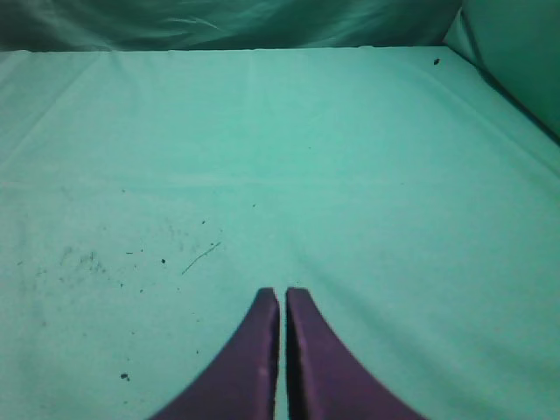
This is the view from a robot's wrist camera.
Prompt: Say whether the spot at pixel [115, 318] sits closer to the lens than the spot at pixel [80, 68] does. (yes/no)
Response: yes

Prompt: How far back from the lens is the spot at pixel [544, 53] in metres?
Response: 0.437

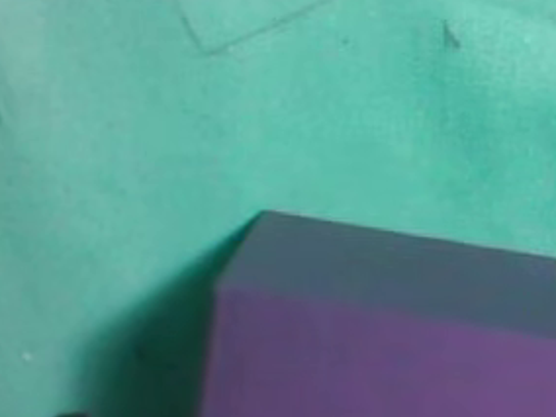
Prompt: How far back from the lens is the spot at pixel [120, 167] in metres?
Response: 0.179

